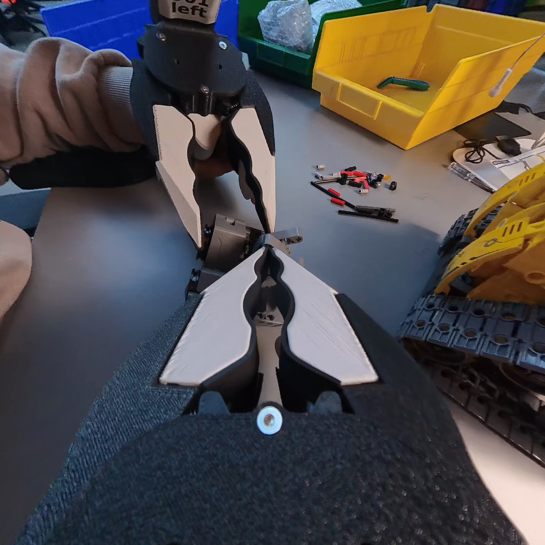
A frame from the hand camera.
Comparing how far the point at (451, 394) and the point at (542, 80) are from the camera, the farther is the point at (542, 80).
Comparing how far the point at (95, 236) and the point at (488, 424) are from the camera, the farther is the point at (95, 236).
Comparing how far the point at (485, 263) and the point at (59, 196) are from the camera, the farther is the point at (59, 196).
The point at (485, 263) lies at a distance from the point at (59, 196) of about 40.3 cm.
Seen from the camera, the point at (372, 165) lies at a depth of 31.0 cm.
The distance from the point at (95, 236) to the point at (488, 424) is 35.2 cm.
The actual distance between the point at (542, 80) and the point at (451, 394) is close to 421.2 cm.
